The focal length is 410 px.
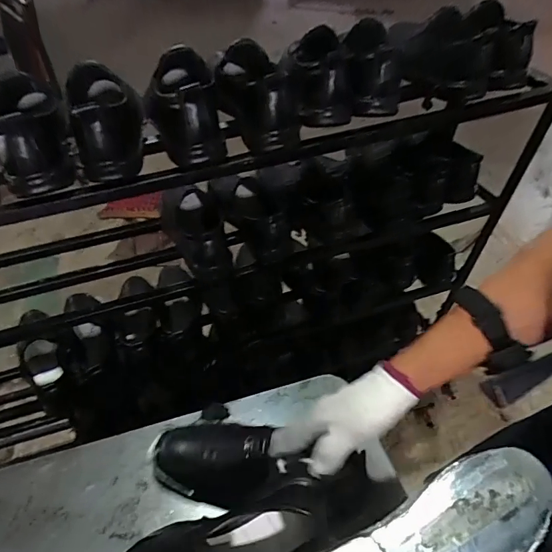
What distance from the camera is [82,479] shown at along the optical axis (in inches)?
21.14

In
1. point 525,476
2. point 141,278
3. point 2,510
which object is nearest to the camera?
point 525,476

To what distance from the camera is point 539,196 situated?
1.669 metres

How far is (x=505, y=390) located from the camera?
39.8 centimetres

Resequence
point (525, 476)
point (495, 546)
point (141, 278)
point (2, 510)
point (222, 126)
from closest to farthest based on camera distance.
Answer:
point (495, 546) → point (525, 476) → point (2, 510) → point (222, 126) → point (141, 278)

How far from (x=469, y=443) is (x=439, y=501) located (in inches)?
42.83

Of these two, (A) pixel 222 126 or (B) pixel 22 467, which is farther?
(A) pixel 222 126

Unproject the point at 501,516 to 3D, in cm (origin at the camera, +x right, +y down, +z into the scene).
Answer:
(20.2, 21.7, 36.6)

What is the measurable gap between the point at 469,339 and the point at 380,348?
704mm

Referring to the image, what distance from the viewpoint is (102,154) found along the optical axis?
20.51 inches

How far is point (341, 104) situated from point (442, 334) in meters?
0.377

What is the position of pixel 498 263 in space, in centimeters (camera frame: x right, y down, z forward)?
(94.0, -4.6, 184.5)

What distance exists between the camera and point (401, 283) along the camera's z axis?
1.016 m

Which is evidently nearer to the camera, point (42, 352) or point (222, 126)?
point (222, 126)

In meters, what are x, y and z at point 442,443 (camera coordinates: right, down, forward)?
(0.532, 0.540, 1.315)

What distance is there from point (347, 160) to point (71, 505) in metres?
0.770

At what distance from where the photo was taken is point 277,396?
645mm

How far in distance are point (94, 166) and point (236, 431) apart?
0.399 metres

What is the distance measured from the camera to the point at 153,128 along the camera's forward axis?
2.065 ft

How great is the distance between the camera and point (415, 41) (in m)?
0.716

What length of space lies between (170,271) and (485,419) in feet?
3.534

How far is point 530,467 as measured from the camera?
40.8 cm

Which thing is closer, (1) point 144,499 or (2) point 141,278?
(1) point 144,499
